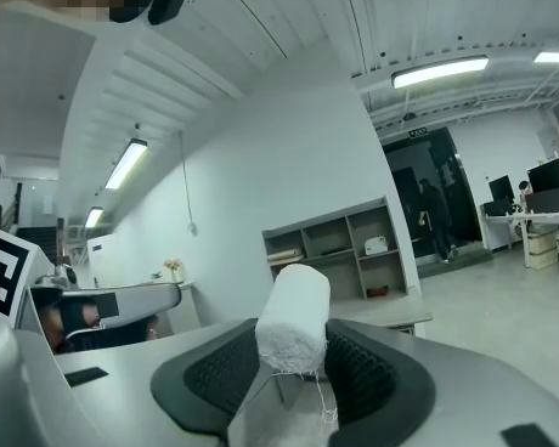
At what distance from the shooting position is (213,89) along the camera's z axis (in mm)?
1619

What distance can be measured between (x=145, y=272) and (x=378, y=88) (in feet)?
13.54

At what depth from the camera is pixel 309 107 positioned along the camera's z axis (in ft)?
4.22

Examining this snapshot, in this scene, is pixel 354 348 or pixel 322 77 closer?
pixel 354 348

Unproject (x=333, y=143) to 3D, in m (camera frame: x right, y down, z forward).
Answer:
(0.373, -0.564, 1.199)

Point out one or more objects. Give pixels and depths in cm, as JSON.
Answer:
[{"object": "small white roll", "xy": [293, 318], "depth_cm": 9.5}]

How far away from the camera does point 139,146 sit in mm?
1587

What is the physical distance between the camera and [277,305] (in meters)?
0.10

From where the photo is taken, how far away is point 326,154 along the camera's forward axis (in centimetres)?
122.5

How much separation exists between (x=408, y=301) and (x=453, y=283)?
7.271 feet

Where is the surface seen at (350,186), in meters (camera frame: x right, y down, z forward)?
(0.467, -0.248, 1.146)

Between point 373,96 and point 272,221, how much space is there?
2238mm

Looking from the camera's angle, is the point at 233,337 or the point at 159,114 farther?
the point at 159,114

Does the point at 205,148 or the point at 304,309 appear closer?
the point at 304,309

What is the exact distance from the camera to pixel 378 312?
782 millimetres

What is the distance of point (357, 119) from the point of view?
43.97 inches

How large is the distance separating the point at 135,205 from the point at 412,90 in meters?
4.65

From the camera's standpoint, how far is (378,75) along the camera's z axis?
5.272 ft
